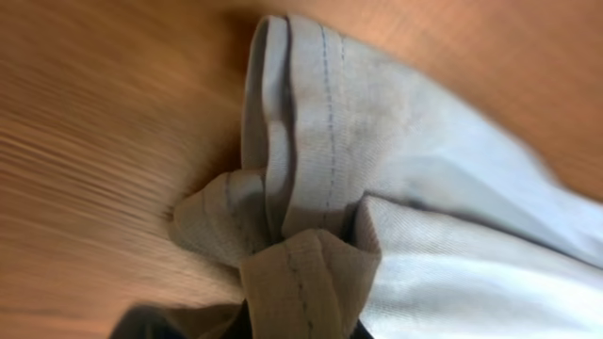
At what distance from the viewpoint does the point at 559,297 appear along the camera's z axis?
0.202 metres

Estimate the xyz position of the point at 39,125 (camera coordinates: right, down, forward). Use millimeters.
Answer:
(-105, -18, 120)

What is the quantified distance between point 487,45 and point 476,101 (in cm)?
2.4

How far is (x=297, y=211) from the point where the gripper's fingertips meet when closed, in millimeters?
29

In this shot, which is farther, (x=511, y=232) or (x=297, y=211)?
(x=511, y=232)

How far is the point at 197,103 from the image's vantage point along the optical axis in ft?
0.412

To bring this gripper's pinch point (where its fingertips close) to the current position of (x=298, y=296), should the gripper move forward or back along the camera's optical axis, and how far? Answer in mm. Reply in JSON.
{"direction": "back", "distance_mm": 22}

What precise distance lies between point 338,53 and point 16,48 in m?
0.116

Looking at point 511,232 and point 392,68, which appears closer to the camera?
point 392,68

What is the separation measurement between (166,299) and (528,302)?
0.224 meters

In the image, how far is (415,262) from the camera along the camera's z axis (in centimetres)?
15.7

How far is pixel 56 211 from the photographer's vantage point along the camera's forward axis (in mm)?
136

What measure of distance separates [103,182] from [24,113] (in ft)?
0.124

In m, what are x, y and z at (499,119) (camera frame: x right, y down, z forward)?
(0.096, -0.025, 0.148)

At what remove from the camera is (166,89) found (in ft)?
0.399

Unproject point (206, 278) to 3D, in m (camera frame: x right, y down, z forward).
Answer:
(-0.052, 0.058, 0.165)

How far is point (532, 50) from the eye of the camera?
13.6 cm

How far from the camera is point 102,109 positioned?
12.1 centimetres

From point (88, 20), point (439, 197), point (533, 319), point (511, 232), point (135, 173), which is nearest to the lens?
point (88, 20)

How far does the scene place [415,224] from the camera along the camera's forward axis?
0.150 metres

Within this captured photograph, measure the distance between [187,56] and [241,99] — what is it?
26mm

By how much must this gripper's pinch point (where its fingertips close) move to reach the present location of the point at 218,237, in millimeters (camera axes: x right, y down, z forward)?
(-35, -5, 35)

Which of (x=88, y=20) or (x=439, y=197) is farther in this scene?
(x=439, y=197)

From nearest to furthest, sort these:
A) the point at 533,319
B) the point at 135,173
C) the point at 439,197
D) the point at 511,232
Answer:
the point at 135,173
the point at 439,197
the point at 511,232
the point at 533,319

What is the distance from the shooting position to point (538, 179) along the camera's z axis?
0.163 meters

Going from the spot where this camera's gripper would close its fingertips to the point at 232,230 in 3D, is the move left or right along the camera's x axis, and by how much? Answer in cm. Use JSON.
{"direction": "left", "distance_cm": 2.8}

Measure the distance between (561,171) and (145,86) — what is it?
213 mm
